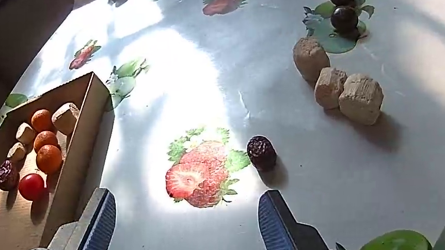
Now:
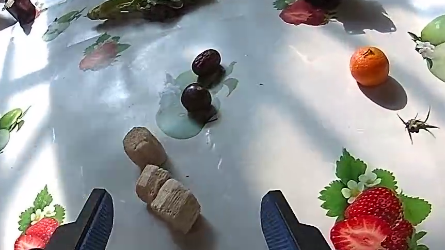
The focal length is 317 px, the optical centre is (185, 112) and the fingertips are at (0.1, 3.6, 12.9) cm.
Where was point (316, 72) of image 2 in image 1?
out of view
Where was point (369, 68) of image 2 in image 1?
out of view
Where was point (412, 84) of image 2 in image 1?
out of view
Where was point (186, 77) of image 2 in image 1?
[324, 7]
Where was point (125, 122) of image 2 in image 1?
[276, 47]
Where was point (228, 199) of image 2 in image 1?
[400, 93]
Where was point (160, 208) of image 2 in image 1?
[354, 96]
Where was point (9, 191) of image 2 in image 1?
[147, 128]
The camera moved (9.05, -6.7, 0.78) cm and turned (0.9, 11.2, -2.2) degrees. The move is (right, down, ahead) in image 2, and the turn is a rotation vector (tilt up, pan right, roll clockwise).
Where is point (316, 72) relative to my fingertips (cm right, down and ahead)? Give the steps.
Match in image 1: out of view, so can't triangulate
Depth by eye ≈ 27.0 cm
Right of the camera ≈ 11.9 cm
Down from the camera ≈ -3.7 cm
Offset = (right, down, depth) − fingertips = (11.9, -3.7, 27.0) − (0.1, 3.6, 12.9) = (11.8, -7.3, 14.1) cm
Would closing now pinch that exact spot? no
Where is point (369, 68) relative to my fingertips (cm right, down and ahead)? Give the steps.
Match in image 1: out of view, so can't triangulate
Depth by eye ≈ 22.4 cm
Right of the camera ≈ 15.0 cm
Down from the camera ≈ -3.6 cm
Offset = (right, down, depth) − fingertips = (15.0, -3.6, 22.4) − (0.1, 3.6, 12.9) = (14.9, -7.2, 9.5) cm
Would closing now pinch that exact spot? no
